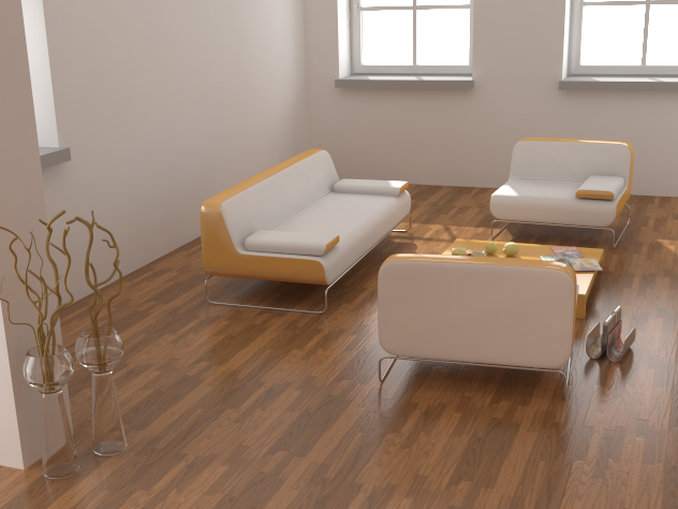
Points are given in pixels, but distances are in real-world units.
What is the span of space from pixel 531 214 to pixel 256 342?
2.68 m

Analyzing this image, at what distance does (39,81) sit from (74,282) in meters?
1.28

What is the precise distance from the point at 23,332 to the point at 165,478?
33.2 inches

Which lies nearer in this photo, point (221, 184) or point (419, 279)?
point (419, 279)

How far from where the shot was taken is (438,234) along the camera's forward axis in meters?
7.46

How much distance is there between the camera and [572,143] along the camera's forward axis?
749 cm

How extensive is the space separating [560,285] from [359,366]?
1.17 m

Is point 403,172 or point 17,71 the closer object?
point 17,71

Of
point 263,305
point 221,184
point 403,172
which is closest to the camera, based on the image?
point 263,305

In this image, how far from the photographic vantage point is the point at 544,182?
24.7ft

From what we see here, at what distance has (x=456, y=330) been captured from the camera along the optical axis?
451 cm

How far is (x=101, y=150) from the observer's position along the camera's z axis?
6.24 meters

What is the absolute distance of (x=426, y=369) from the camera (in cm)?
489

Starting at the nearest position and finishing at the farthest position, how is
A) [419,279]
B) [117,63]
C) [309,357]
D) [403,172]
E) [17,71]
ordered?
[17,71]
[419,279]
[309,357]
[117,63]
[403,172]

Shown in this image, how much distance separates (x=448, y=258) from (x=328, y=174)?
3071 millimetres

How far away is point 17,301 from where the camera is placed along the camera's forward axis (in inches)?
151

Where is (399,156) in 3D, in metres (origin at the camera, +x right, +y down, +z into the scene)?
(0.58, -0.95, 9.28)

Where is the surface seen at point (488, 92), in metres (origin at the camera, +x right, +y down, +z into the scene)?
(1.37, -1.48, 8.81)

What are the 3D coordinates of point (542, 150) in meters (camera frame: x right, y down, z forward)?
(1.60, -0.81, 7.57)

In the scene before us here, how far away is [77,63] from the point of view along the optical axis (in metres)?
5.94

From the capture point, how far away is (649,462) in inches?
154

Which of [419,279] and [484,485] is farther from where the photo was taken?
[419,279]

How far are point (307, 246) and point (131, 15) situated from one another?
2127 mm
